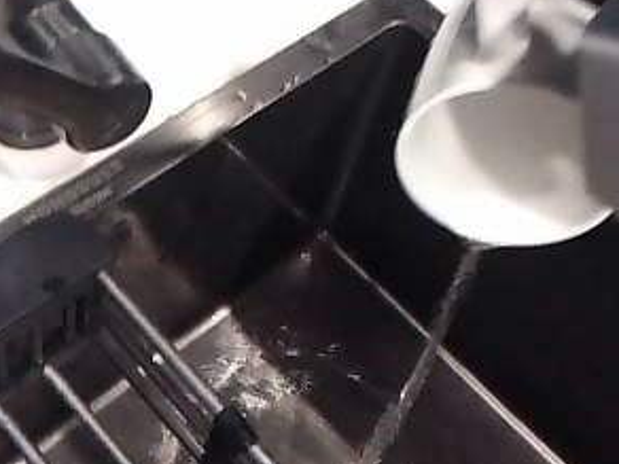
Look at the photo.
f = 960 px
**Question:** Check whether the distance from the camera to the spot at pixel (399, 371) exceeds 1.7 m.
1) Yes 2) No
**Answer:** 2)

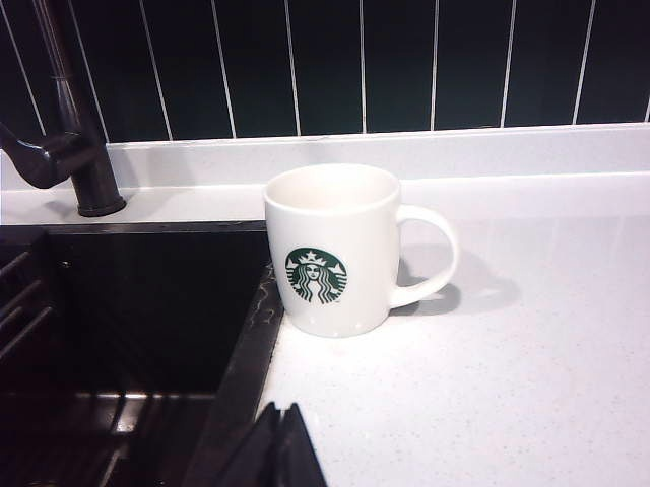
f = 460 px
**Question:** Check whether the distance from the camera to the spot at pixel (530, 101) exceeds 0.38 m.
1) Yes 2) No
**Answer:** 1)

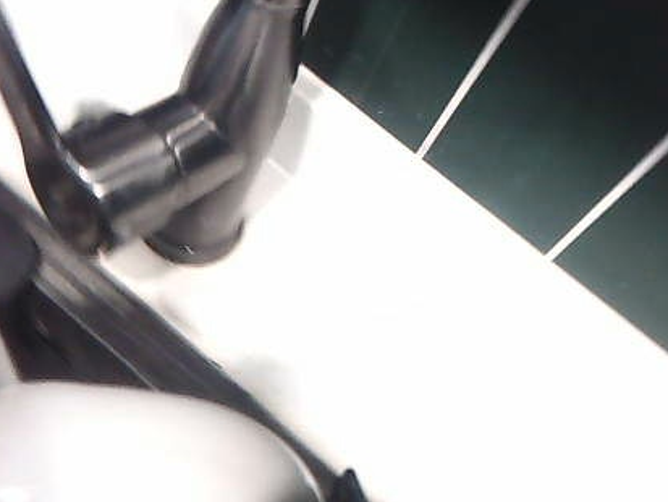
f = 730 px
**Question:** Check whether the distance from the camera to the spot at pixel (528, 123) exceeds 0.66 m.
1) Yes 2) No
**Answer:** 2)

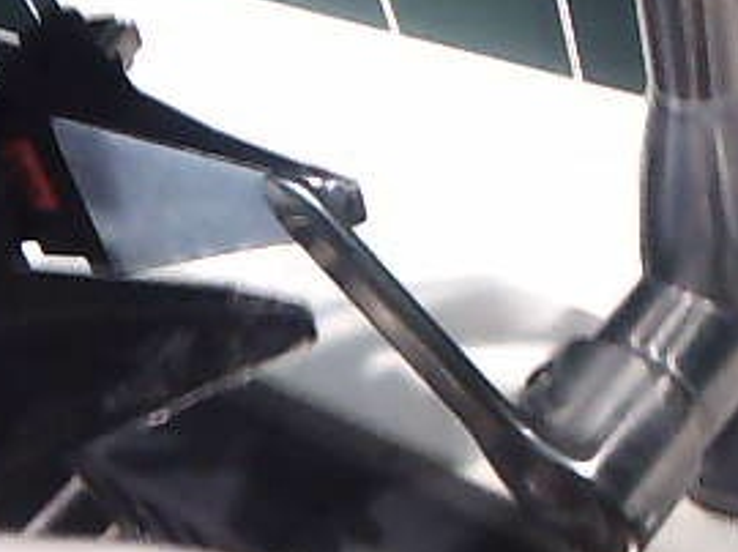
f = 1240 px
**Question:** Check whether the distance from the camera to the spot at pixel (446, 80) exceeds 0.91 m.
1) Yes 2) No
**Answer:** 2)

